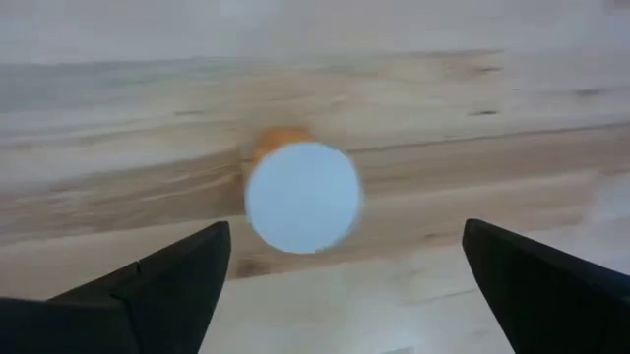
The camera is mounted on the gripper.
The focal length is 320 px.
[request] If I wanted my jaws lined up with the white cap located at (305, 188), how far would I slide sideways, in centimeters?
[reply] Left: 1.5 centimeters.
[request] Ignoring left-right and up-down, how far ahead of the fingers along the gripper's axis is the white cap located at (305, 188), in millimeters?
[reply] About 19 millimeters.
